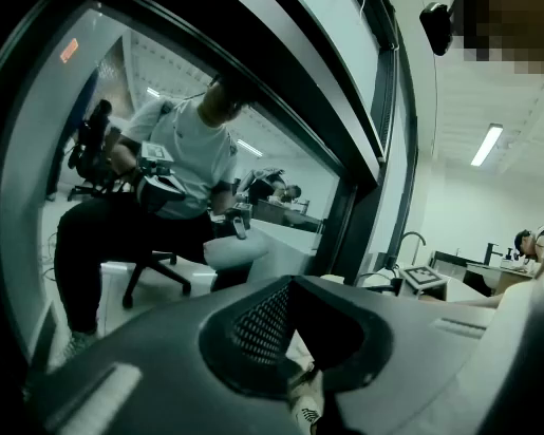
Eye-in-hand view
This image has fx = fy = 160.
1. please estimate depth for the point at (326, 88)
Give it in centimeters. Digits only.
21.3
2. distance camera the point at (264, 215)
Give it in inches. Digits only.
70.3
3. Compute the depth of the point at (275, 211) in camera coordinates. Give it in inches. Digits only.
66.7
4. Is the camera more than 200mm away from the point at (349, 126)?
Yes.
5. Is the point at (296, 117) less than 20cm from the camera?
No.
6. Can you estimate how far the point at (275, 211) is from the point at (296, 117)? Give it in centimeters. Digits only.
140.3
